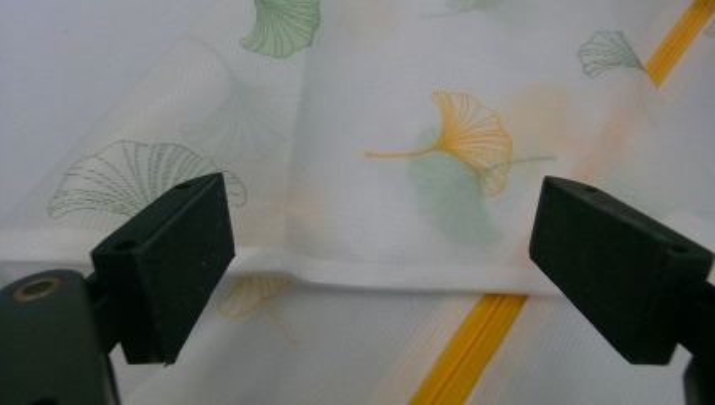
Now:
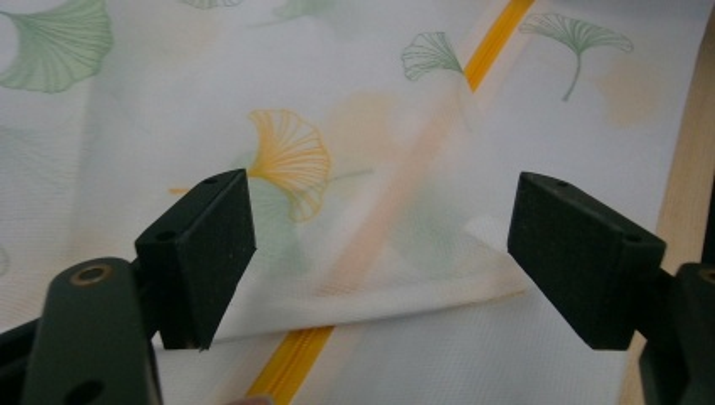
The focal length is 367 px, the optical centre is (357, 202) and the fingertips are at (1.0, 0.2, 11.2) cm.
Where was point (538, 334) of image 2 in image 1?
out of view
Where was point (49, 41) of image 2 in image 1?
[277, 15]
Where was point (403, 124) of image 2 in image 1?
[585, 115]
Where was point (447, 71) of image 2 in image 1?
[629, 69]
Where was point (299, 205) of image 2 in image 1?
[485, 180]
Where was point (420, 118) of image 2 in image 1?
[602, 112]
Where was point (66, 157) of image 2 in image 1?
[286, 114]
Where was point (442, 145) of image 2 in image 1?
[627, 139]
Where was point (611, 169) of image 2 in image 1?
out of view
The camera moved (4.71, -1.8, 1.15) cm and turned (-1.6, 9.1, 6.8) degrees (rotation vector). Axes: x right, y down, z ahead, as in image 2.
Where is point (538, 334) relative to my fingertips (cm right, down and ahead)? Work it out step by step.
Match in image 1: out of view, so can't triangulate
Depth by eye ≈ 11.9 cm
Right of the camera = (x - centre x) * depth / focal length = (538 - 357) * 11.9 / 367 = 5.9 cm
Down from the camera = (y - centre y) * depth / focal length = (334 - 202) * 11.9 / 367 = 4.3 cm
Offset = (right, down, depth) - fingertips = (5.9, 4.3, 11.9) - (1.0, 0.2, 11.2) = (4.9, 4.1, 0.7) cm
Would closing now pinch that exact spot? no
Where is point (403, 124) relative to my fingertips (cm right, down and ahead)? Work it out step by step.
Match in image 1: (585, 115)
Lens distortion: small
With the camera's turn undone = (585, 115) rotated by (1.6, -9.1, -6.8) degrees = (501, 90)
Shift in x = 501 - 403 = 98 px
Pixels from centre = 501 - 357 = 144 px
Depth = (focal length * move right - pixels from centre * move ahead) / shift = (367 * 4.71 - 144 * 1.15) / 98 = (1728.57 - 165.6) / 98 = 1562.97 / 98 = 15.9 cm
Right of the camera = (x - centre x) * depth / focal length = (403 - 357) * 15.9 / 367 = 2.0 cm
Down from the camera = (y - centre y) * depth / focal length = (124 - 202) * 15.9 / 367 = -3.4 cm
Offset = (right, down, depth) - fingertips = (2.0, -3.4, 15.9) - (1.0, 0.2, 11.2) = (1.0, -3.6, 4.7) cm
Would closing now pinch that exact spot? no
